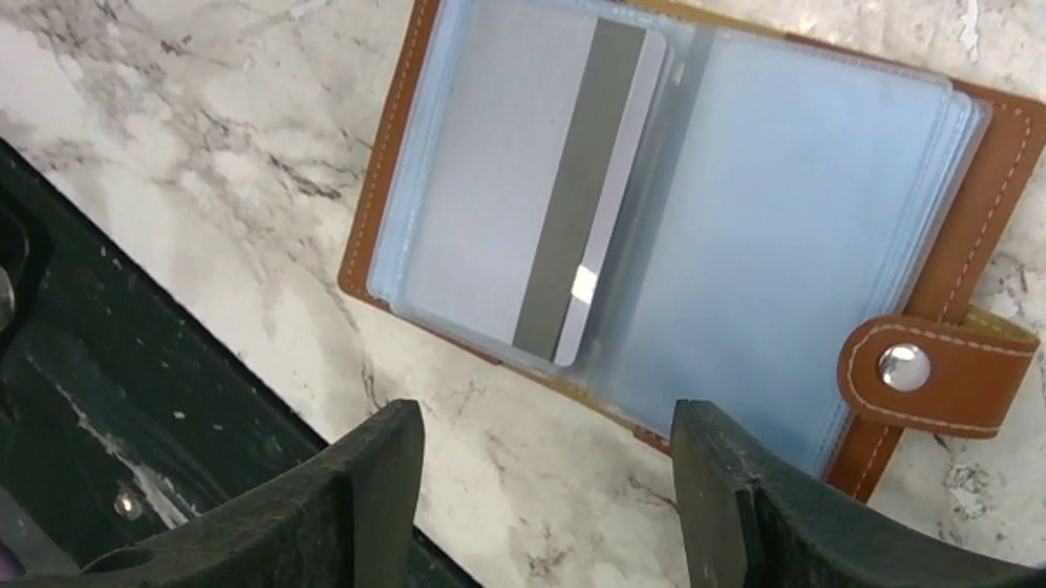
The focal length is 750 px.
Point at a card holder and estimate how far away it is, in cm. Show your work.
Position in the image: (676, 187)
Endpoints: (375, 142), (965, 306)
Size in pixels = sqrt((965 - 375)^2 + (306 - 142)^2) = 612 px
True size: about 15.7 cm
Depth = focal length * true size / size in pixels = 750 * 15.7 / 612 = 19.2 cm
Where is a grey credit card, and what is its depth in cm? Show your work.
Position in the image: (559, 68)
Endpoints: (479, 332), (575, 13)
Size in pixels = sqrt((575 - 479)^2 + (332 - 13)^2) = 333 px
True size: about 8.5 cm
Depth = focal length * true size / size in pixels = 750 * 8.5 / 333 = 19.1 cm
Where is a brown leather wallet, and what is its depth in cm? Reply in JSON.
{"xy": [977, 348], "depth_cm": 14.2}
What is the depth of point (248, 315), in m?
0.251
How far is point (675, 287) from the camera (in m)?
0.181
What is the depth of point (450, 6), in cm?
19.5
